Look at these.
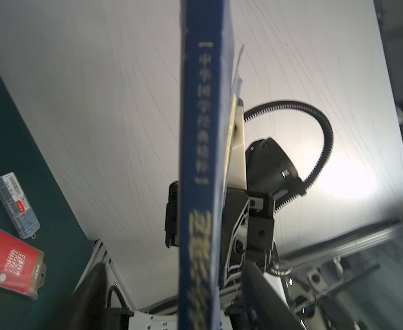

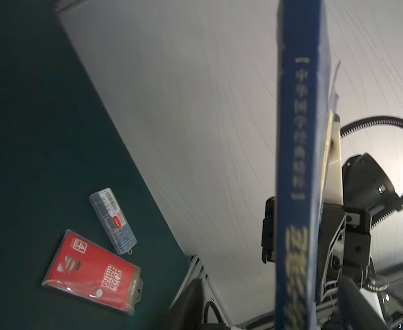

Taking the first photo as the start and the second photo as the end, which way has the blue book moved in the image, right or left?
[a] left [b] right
b
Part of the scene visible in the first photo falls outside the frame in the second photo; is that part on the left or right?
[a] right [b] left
a
